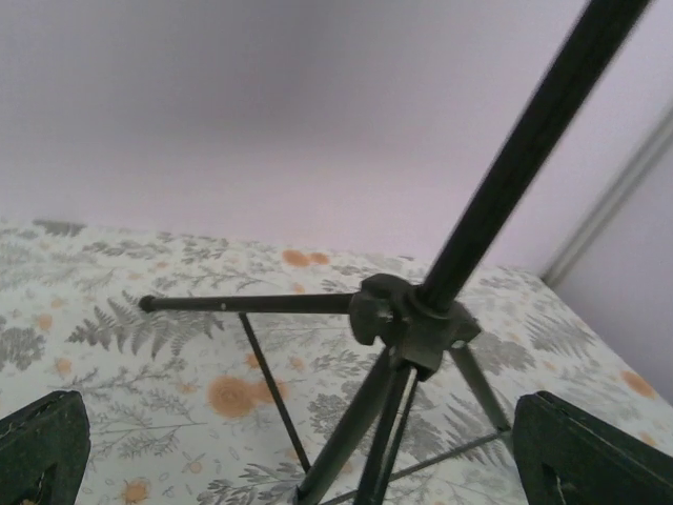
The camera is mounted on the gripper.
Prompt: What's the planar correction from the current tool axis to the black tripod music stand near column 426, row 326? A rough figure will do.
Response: It's 6 cm right and 6 cm down in the gripper's frame.

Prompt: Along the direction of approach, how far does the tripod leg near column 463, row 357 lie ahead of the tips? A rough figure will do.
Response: It's 15 cm.

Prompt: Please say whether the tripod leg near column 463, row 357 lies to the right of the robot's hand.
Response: yes

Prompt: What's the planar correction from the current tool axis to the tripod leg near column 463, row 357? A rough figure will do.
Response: To line the gripper up with the tripod leg near column 463, row 357 in its own frame, it should move 10 cm right and 10 cm down.

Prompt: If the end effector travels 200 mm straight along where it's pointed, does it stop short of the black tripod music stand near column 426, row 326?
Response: no

